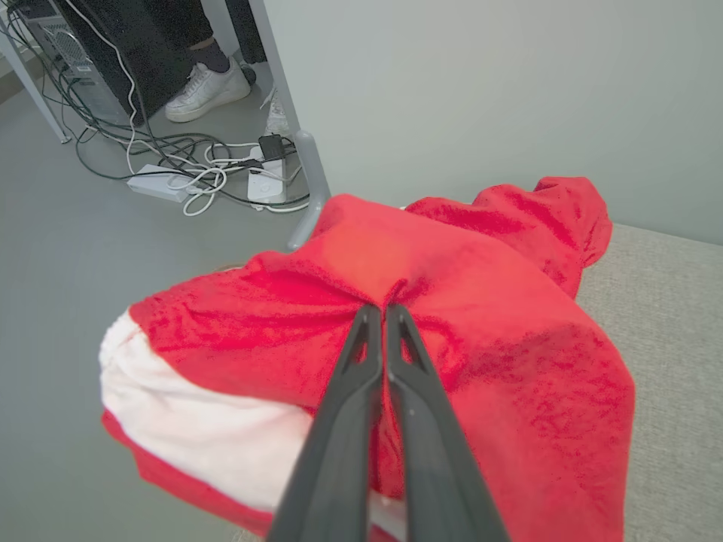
Q1. Tell me the distance from the viewpoint to the white shoe at (205,89).
Options: 440 mm | 1219 mm | 264 mm | 732 mm
A1. 1219 mm

Q2. Estimate depth: pixel (544,114).
Options: 238 mm | 121 mm | 469 mm
A2. 469 mm

Q3. Tell me how far it is between the white shoe at (205,89) and pixel (670,394).
Options: 1392 mm | 649 mm
A3. 1392 mm

Q4. If you stretched a string from pixel (56,293) straight to pixel (674,44), how long would it be?
Options: 391 mm | 228 mm | 1145 mm | 669 mm
A4. 1145 mm

